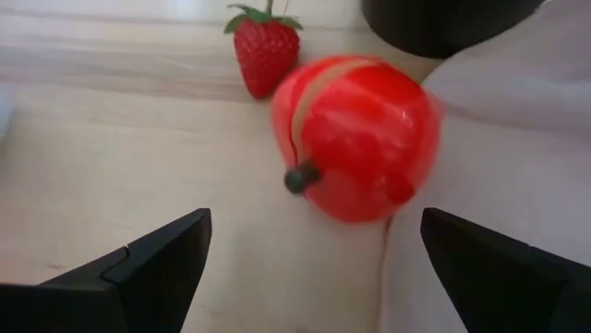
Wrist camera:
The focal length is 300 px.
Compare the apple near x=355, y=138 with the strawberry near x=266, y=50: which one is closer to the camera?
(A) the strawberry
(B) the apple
(B) the apple
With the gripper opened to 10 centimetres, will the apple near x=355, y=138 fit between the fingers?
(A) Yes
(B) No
(A) Yes
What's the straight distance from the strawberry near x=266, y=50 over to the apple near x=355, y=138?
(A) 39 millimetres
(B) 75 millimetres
(B) 75 millimetres
